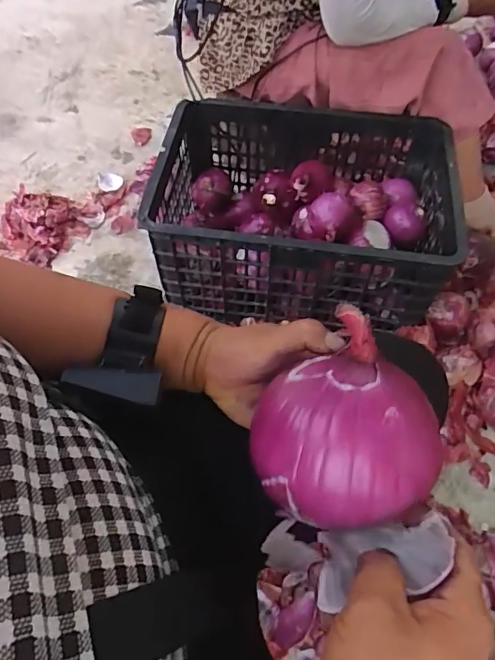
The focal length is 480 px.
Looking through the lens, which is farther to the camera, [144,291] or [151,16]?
[151,16]

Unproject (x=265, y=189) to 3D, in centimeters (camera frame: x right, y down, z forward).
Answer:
(3.5, -27.5, 93.6)

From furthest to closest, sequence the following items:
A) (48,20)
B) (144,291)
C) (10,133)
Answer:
1. (48,20)
2. (10,133)
3. (144,291)

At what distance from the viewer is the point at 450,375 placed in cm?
83.0

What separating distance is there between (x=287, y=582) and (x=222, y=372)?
0.477 metres

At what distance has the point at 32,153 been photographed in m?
1.222

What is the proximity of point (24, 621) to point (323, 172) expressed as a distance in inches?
32.75

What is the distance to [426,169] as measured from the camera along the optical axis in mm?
890

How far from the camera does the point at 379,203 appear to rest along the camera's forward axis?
853mm

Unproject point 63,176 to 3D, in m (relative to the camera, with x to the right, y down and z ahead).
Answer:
(-0.440, -0.366, 1.151)

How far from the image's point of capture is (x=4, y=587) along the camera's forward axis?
16.5 cm

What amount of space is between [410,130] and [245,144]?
1.042ft

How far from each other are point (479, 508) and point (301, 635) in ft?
1.123

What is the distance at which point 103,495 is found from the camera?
0.242 meters

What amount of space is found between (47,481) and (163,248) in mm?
583

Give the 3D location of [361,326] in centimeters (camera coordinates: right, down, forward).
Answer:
(6.9, -0.2, 28.9)

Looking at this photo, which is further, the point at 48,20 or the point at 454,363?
the point at 48,20

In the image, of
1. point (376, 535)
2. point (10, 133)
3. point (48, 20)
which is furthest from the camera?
point (48, 20)

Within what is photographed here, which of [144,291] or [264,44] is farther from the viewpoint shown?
[264,44]

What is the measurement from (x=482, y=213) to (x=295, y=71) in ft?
1.522

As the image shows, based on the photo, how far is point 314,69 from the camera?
84.3cm

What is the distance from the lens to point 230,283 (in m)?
0.812

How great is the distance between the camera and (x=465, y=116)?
2.668ft
